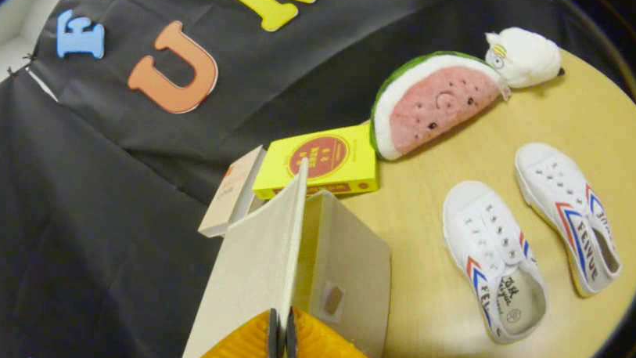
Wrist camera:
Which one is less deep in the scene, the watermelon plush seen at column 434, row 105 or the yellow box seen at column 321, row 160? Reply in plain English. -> I'd say the watermelon plush.
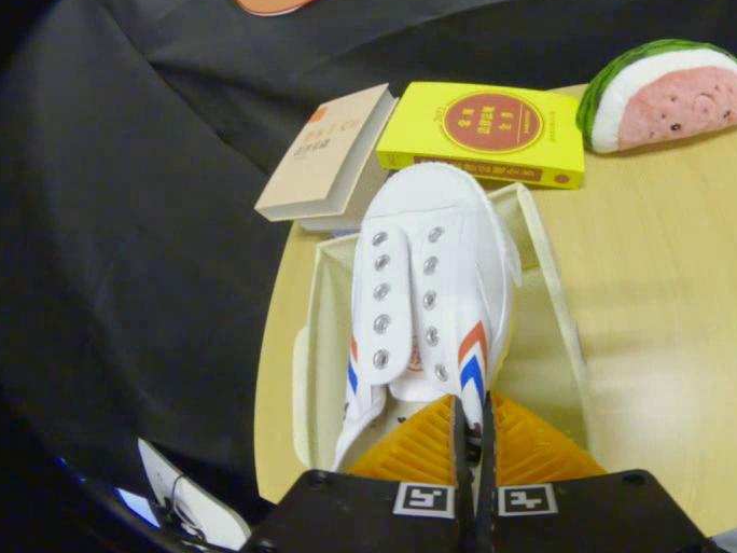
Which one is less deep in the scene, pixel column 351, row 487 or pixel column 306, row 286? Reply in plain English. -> I'd say pixel column 351, row 487.
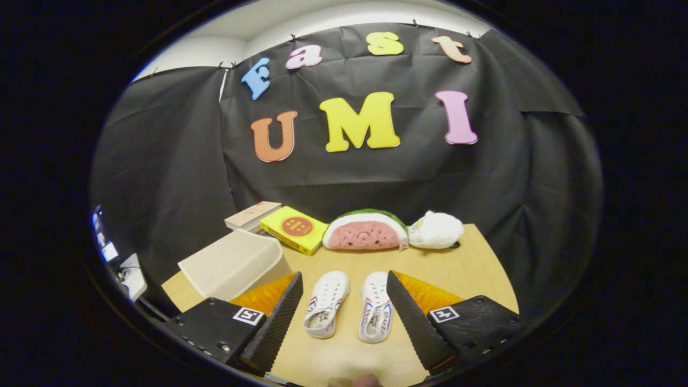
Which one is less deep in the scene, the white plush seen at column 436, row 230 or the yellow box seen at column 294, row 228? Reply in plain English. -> I'd say the white plush.
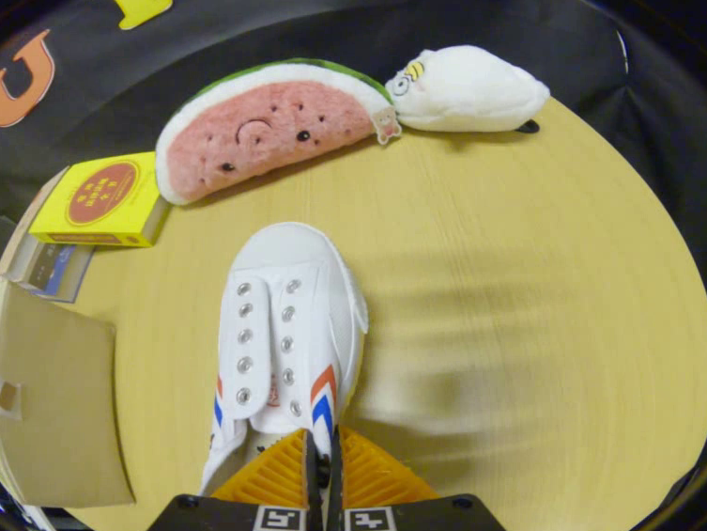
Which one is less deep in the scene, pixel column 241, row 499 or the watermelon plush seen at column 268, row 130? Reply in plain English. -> I'd say pixel column 241, row 499.
